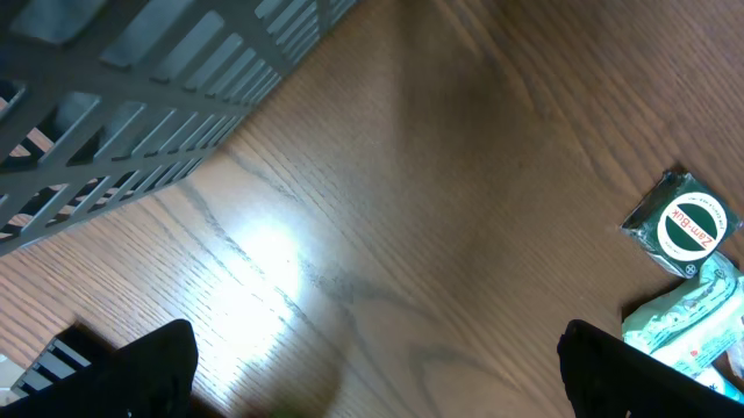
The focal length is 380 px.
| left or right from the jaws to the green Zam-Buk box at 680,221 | right |
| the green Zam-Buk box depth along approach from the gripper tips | 19.3 centimeters |
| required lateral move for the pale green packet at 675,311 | right |
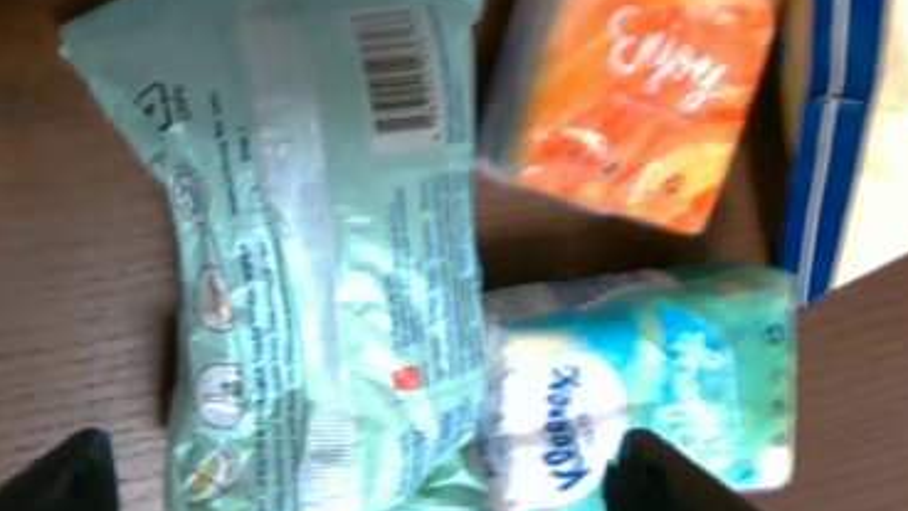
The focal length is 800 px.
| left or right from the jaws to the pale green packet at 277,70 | left |
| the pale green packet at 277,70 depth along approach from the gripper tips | 6.5 centimeters |
